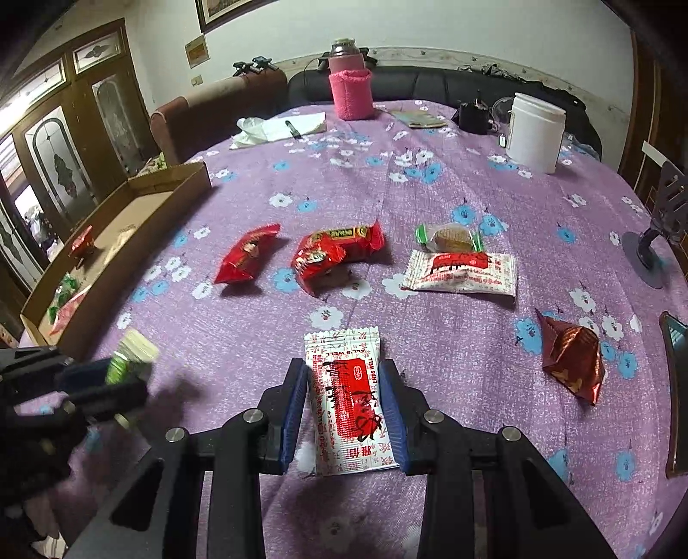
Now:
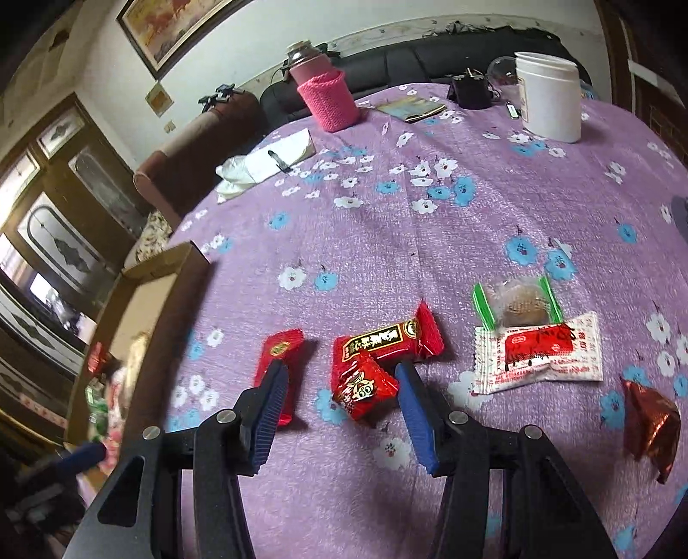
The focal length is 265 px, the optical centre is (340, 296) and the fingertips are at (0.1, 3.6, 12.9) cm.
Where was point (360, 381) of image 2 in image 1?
[316, 251]
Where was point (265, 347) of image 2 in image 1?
[243, 238]
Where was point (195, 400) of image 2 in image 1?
[168, 274]
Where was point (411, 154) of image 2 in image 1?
[402, 145]
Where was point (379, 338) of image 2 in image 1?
[337, 233]
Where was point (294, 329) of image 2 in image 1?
[272, 225]
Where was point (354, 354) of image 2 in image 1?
[316, 240]
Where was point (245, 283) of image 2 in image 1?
[239, 201]
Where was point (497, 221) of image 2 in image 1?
[450, 194]
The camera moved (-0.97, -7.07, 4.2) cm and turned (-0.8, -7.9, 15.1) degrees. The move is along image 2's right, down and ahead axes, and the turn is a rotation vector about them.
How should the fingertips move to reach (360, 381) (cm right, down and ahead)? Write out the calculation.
Match in image 1: (316, 251)
Lens distortion: small
Without the rotation = (316, 251) rotated by (0.8, 7.9, -15.1) degrees = (341, 251)
Disparity in y = 251 - 381 = -130 px
Pixels from centre = 251 - 296 = -45 px
Depth = (focal length × move down - pixels from centre × move ahead) / disparity = (265 × (-7.07) - (-45) × 4.2) / (-130) = (-1873.55 - (-189)) / (-130) = -1684.55 / (-130) = 13.0 cm
Right of the camera ≈ 1.0 cm
Down from the camera ≈ 4.3 cm
Offset = (right, down, depth) - fingertips = (1.0, 4.3, 13.0) - (0.1, 3.6, 12.9) = (0.9, 0.7, 0.1) cm
Would the fingertips close on that exact spot? yes
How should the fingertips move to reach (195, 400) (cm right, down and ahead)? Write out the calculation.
Match in image 1: (168, 274)
Lens distortion: too large to triangulate
Depth ≈ 18.3 cm
Right of the camera ≈ -11.9 cm
Down from the camera ≈ 8.5 cm
Offset = (right, down, depth) - fingertips = (-11.9, 8.5, 18.3) - (0.1, 3.6, 12.9) = (-12.0, 4.9, 5.4) cm
Would the fingertips close on that exact spot? no
